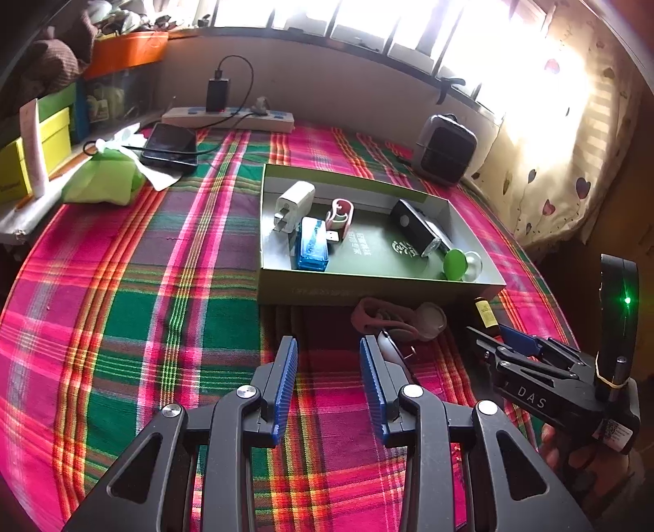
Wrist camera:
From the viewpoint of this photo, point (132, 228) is 18 centimeters away.
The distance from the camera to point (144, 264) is 16 centimeters.
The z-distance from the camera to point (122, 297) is 14 centimeters.
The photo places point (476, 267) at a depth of 23 centimeters.
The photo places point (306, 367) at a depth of 15 centimeters.
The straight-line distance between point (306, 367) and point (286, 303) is 5 centimeters.
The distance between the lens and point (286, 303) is 17 centimeters.
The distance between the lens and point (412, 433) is 6 centimeters.
